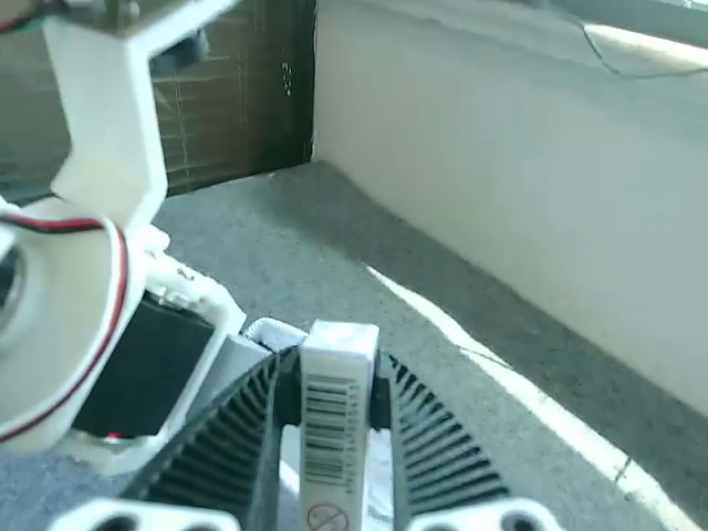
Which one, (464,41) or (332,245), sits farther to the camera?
(332,245)

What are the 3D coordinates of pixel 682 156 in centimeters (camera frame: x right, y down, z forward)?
(24.8, -8.6, 39.3)

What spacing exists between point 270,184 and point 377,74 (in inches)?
8.76

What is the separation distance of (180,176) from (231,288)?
0.864 feet

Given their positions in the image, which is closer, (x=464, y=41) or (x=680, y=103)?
(x=680, y=103)

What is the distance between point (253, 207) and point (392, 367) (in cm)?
59.1

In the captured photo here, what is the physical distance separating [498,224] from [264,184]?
13.87 inches

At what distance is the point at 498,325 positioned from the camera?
520mm

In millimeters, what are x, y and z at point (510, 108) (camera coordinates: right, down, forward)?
(144, -157, 498)

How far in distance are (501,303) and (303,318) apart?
0.716 ft

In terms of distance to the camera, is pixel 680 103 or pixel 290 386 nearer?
pixel 290 386

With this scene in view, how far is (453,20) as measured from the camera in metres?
0.476

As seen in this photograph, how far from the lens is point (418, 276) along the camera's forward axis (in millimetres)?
580

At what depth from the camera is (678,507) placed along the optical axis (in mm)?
368

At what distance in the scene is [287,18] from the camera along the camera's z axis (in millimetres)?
676

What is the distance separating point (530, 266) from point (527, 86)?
7.29 inches

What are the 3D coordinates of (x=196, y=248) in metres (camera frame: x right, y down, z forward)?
(-0.200, -0.021, 0.587)

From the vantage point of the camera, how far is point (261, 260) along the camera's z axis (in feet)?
1.900

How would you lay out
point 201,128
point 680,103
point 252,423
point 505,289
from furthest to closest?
1. point 201,128
2. point 505,289
3. point 680,103
4. point 252,423

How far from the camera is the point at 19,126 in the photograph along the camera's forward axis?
0.568 m

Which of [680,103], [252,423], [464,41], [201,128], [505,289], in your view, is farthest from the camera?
[201,128]

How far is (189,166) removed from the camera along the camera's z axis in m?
0.711

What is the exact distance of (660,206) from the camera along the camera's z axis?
0.419m
